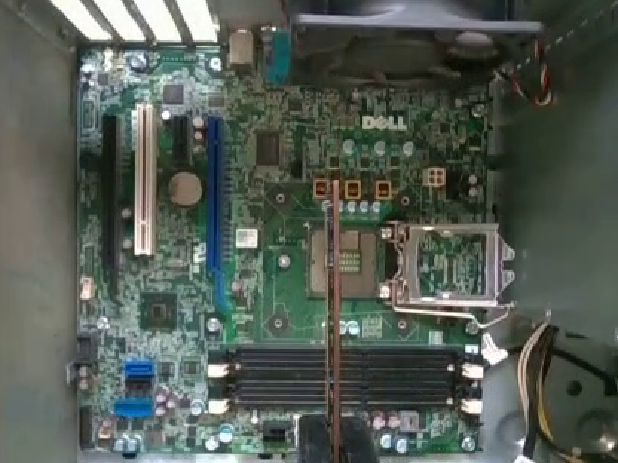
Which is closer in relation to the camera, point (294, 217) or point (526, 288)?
point (526, 288)

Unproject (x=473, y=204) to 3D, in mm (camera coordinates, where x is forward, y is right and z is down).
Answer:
(359, 99, -16)

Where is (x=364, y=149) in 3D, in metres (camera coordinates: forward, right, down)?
(0.355, 0.033, -0.049)

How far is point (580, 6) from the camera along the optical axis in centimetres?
25.9

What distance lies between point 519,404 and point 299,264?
0.549 feet

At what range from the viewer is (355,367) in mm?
351

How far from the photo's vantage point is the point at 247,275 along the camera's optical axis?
35.1cm

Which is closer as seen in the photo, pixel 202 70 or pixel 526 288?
pixel 526 288

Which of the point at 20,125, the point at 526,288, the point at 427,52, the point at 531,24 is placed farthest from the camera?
the point at 526,288

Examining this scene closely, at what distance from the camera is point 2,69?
0.259 metres

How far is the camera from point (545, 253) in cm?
29.9

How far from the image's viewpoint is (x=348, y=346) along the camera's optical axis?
35.4cm

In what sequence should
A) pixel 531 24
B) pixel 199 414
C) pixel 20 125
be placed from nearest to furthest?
pixel 531 24 → pixel 20 125 → pixel 199 414

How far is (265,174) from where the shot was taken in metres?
0.353

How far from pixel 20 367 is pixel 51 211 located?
86 mm

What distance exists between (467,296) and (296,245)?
0.342ft

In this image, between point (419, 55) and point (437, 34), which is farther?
point (419, 55)

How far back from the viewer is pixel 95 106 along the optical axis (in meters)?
0.346

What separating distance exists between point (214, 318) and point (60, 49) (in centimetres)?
17.6

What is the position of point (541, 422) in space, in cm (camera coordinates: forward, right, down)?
(36.4, 14.5, 11.9)

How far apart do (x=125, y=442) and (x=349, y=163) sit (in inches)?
8.47

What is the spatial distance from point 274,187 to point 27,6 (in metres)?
0.158

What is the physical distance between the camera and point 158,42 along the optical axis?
0.348m
